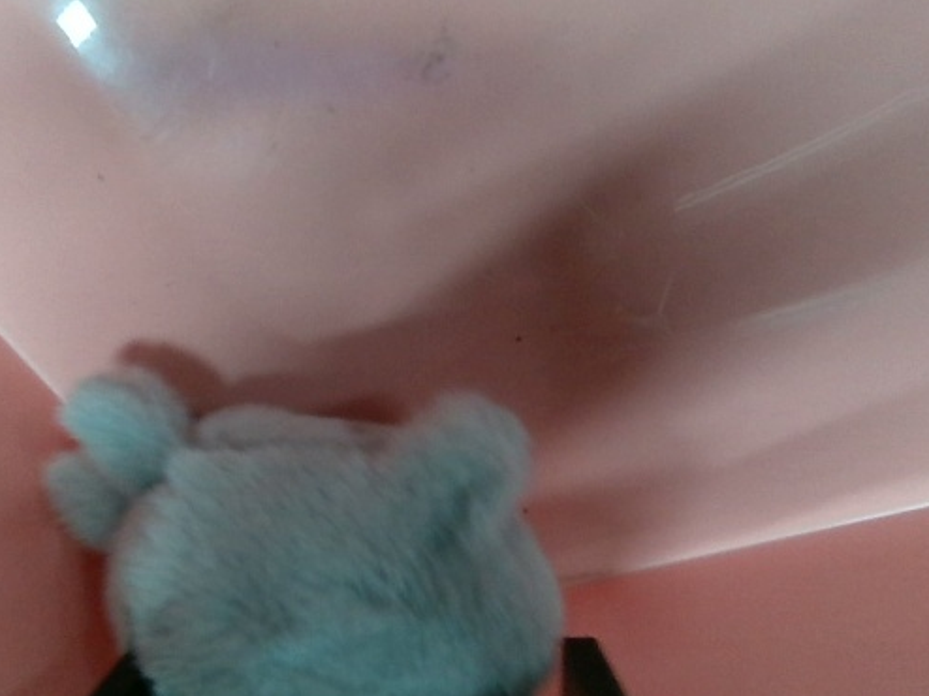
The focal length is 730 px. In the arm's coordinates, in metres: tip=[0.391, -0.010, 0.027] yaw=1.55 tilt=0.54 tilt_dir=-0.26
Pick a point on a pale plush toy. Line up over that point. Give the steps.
Pale plush toy: at (337, 597)
Spot straight below the gripper: (388, 550)
Error right in the image ≈ -0.002 m
Error up in the image ≈ 0.038 m (as if seen from straight overhead; perspective puts the point's pixel below the landing spot)
Image right, in the arm's axes = (cos(yaw), sin(yaw)) = (cos(1.55), sin(1.55)) = (0.021, 1.000)
Image up, in the arm's axes = (-sin(yaw), cos(yaw)) = (-1.000, 0.021)
Move = error right × image right + error up × image up = -0.002 × (0.021, 1.000) + 0.038 × (-1.000, 0.021) = (-0.038, -0.001) m
New position = tip + move = (0.391, -0.010) + (-0.038, -0.001) = (0.353, -0.011) m
Length of the move = √((-0.038)² + (-0.001)²) = 0.038 m
Lined up before the move (within 0.02 m)? 0.038 ≥ 0.02, so no
